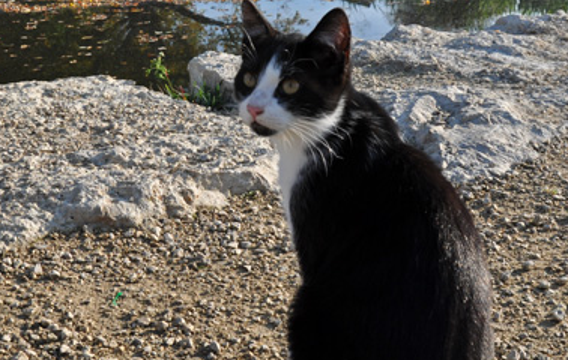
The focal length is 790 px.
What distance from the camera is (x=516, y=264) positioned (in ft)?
9.81

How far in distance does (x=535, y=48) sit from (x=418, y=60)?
2.97 feet

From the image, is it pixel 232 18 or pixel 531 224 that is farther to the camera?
pixel 232 18

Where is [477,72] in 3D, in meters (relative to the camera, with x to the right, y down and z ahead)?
(1.14, -0.65, 4.77)

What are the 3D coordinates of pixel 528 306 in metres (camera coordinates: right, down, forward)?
(0.80, 0.41, 2.74)

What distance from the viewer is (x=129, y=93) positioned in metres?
4.47

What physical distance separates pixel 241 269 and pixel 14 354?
867mm

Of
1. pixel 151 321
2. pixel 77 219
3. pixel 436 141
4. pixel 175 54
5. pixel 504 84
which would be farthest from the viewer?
pixel 175 54

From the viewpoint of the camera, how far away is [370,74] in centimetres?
486

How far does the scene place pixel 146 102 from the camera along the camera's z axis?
4.35 meters

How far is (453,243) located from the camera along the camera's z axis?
1919 mm

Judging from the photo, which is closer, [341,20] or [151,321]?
[341,20]

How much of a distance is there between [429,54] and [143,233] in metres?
2.62

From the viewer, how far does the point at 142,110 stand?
4233mm

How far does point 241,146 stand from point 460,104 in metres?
1.20

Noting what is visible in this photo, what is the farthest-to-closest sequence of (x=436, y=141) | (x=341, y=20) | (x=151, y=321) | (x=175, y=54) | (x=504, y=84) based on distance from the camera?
(x=175, y=54)
(x=504, y=84)
(x=436, y=141)
(x=151, y=321)
(x=341, y=20)

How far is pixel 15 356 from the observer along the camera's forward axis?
7.90 ft

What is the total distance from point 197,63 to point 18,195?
1.93 meters

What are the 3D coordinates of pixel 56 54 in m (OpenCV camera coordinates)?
(-1.78, -0.98, 6.00)

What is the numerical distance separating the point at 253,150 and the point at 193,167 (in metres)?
0.31

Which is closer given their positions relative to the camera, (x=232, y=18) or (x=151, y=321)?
(x=151, y=321)

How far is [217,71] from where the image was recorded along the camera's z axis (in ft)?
15.2

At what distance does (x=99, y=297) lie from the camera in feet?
8.96
